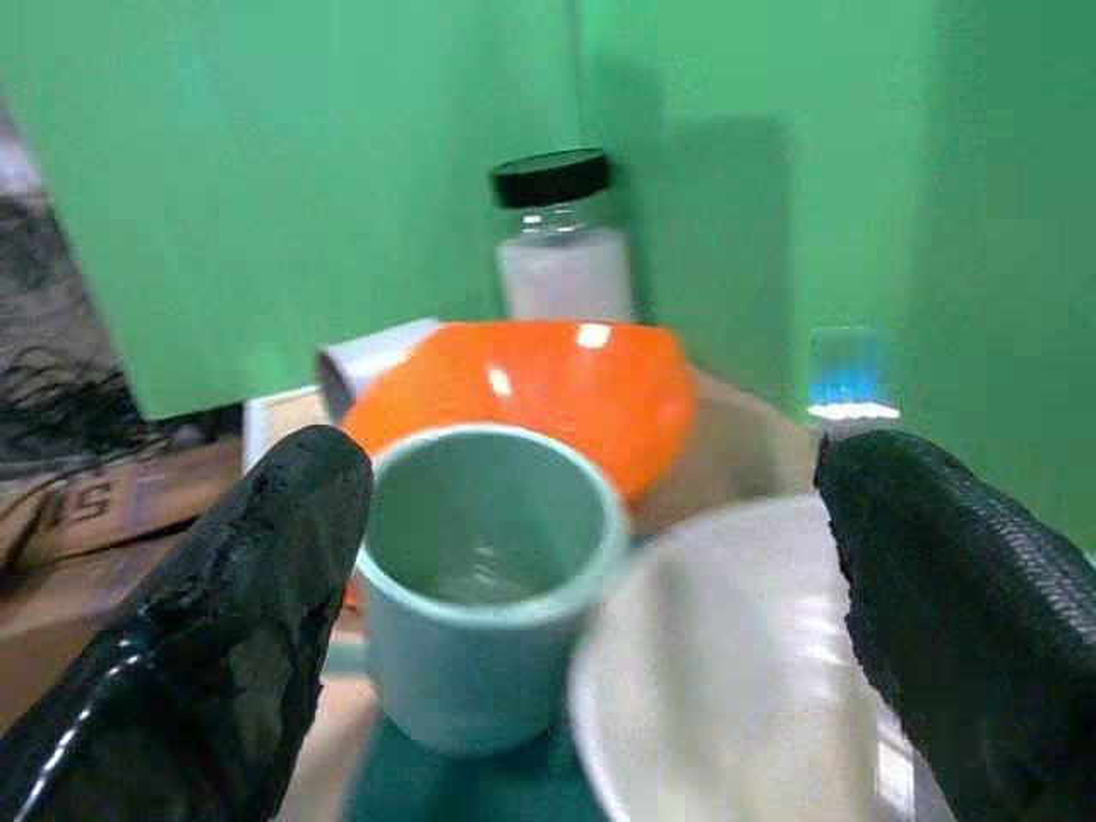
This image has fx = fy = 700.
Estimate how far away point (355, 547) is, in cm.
9.4
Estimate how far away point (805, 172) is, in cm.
34.2
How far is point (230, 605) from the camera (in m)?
0.064
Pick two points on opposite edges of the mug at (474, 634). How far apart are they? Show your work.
Real size ≈ 11.1 cm
Endpoints: (451, 755), (515, 429)
Size in the image = √((515 - 451)² + (755 - 429)²) = 332 px
